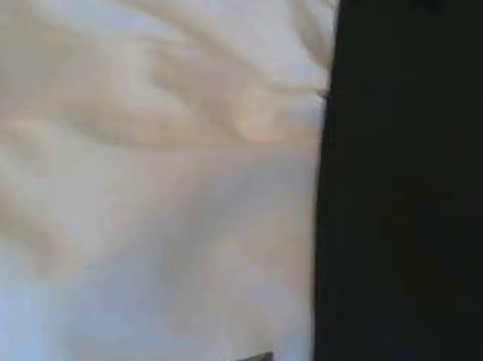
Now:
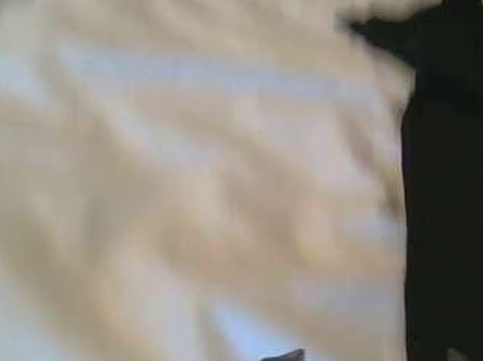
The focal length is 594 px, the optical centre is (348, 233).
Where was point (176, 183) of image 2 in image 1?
[94, 46]
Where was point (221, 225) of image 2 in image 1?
[144, 97]
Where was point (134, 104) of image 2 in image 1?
out of view
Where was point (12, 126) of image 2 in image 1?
out of view
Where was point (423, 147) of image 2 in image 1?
[374, 35]
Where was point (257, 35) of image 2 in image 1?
out of view
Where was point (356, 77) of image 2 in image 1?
out of view
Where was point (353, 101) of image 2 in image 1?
out of view
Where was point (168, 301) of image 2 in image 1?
[79, 174]
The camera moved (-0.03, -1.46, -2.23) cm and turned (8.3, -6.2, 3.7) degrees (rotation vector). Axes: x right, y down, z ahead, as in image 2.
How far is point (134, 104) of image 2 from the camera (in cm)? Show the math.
Match in image 1: out of view, so can't triangulate
Estimated depth ≈ 40.4 cm
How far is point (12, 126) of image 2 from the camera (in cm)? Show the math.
Match in image 1: out of view, so can't triangulate
Estimated depth ≈ 35.8 cm
